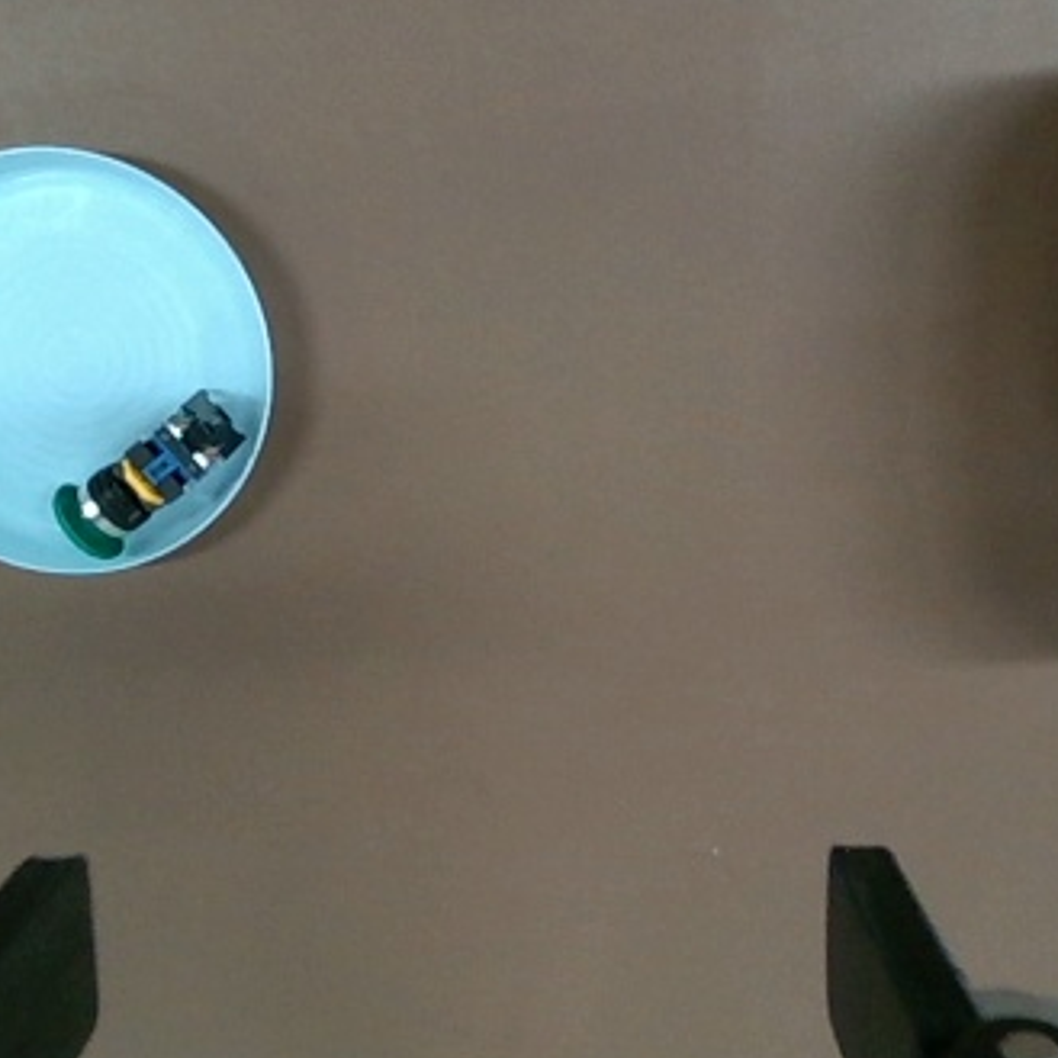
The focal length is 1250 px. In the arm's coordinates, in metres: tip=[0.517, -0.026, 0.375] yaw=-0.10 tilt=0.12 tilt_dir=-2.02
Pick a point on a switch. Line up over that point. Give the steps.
Switch: at (162, 474)
Where the gripper would land: (560, 365)
Offset right in the picture ≈ -0.163 m
Offset up in the picture ≈ -0.036 m
Picture right, in the arm's axes = (cos(yaw), sin(yaw)) = (cos(-0.10), sin(-0.10)) = (0.995, -0.100)
Picture up, in the arm's axes = (-sin(yaw), cos(yaw)) = (0.100, 0.995)
Move = offset right × picture right + offset up × picture up = -0.163 × (0.995, -0.100) + (-0.036) × (0.100, 0.995) = (-0.166, -0.020) m
Goal = tip + move = (0.517, -0.026) + (-0.166, -0.020) = (0.351, -0.046) m
Length of the move = √((-0.166)² + (-0.020)²) = 0.167 m
Lined up already (within 0.02 m)? 0.167 ≥ 0.02, so no
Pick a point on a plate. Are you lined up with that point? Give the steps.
Plate: at (27, 310)
Where the gripper would land: (560, 365)
Offset right in the picture ≈ -0.232 m
Offset up in the picture ≈ 0.028 m
Picture right, in the arm's axes = (cos(yaw), sin(yaw)) = (cos(-0.10), sin(-0.10)) = (0.995, -0.100)
Picture up, in the arm's axes = (-sin(yaw), cos(yaw)) = (0.100, 0.995)
Move = offset right × picture right + offset up × picture up = -0.232 × (0.995, -0.100) + 0.028 × (0.100, 0.995) = (-0.228, 0.051) m
Goal = tip + move = (0.517, -0.026) + (-0.228, 0.051) = (0.289, 0.025) m
Length of the move = √((-0.228)² + 0.051²) = 0.234 m
Lined up (within 0.02 m)? 0.234 ≥ 0.02, so no
